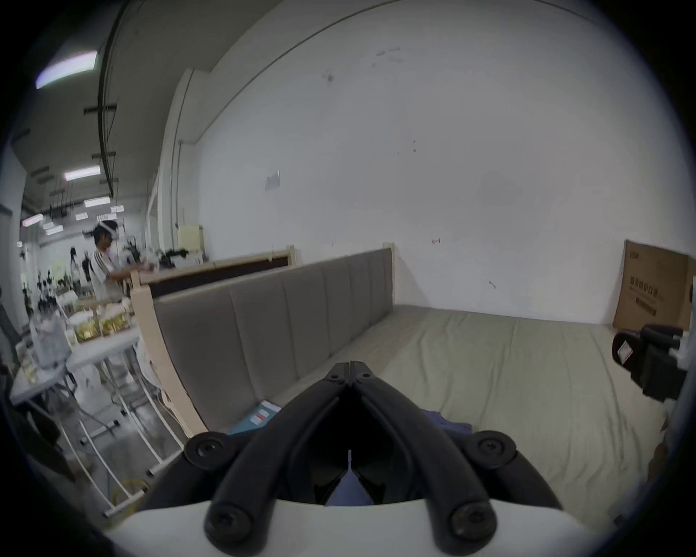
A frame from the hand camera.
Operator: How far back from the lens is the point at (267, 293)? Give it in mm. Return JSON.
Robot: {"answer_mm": 492}
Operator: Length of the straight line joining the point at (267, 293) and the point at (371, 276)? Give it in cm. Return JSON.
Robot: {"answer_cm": 56}
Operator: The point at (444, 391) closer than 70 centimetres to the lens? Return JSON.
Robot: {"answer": true}
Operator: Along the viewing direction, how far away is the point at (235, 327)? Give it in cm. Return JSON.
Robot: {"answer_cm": 41}
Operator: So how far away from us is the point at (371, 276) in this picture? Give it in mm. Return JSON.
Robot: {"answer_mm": 950}
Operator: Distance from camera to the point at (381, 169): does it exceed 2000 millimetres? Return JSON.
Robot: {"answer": false}
